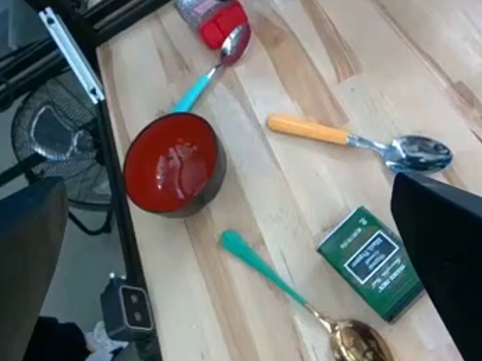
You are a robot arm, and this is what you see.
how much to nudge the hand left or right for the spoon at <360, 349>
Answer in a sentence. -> Measured left/right from the fingertips, the spoon at <360, 349> sits 11.9 cm right.
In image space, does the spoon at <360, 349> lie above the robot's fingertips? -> No.
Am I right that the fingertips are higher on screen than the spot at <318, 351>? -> Yes.
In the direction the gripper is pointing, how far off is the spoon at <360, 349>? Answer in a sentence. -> The along-axis distance from the fingertips to the spoon at <360, 349> works out to 17.7 cm.
